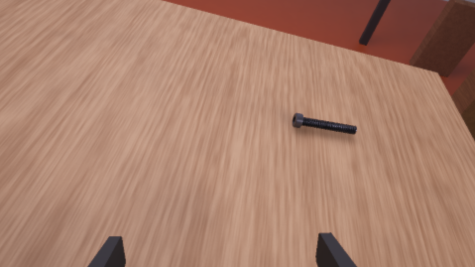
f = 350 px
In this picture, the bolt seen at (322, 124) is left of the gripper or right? Right
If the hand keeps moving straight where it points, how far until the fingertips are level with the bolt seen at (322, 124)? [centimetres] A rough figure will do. About 15 centimetres
